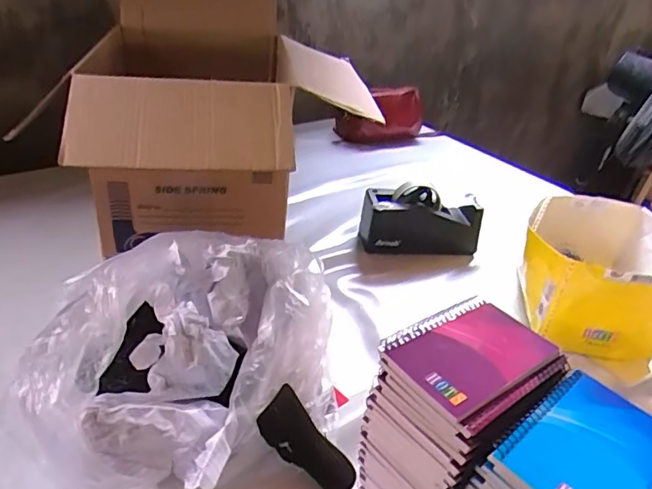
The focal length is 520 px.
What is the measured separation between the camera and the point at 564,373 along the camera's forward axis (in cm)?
43.0

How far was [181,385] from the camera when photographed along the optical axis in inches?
20.62

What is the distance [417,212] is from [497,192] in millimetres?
449

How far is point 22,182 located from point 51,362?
23.76 inches

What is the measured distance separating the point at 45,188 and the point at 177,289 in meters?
0.495

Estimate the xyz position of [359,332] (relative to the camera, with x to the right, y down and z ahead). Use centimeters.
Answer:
(4.7, 12.3, 72.6)

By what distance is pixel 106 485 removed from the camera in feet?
1.394

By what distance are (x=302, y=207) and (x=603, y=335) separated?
0.521m

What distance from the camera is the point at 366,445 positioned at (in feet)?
1.526

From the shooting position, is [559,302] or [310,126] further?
[310,126]

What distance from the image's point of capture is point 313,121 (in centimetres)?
128.8

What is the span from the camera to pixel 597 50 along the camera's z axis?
6.713 feet

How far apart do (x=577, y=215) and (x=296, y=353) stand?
1.771 feet

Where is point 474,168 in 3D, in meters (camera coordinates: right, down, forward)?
(0.358, -0.183, 1.268)

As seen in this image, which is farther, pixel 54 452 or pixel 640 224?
pixel 640 224

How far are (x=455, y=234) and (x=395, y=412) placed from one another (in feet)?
1.736

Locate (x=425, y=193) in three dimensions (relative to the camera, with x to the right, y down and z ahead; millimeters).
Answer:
(162, -84, 859)

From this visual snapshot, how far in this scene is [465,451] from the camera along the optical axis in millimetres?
367

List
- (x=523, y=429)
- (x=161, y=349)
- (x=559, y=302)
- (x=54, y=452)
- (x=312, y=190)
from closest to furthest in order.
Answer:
(x=523, y=429) < (x=54, y=452) < (x=161, y=349) < (x=559, y=302) < (x=312, y=190)

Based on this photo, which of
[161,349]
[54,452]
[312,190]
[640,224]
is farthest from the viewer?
[312,190]

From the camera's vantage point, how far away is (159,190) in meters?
0.703

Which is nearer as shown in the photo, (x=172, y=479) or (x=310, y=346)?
(x=172, y=479)

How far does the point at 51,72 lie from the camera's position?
81.3 centimetres
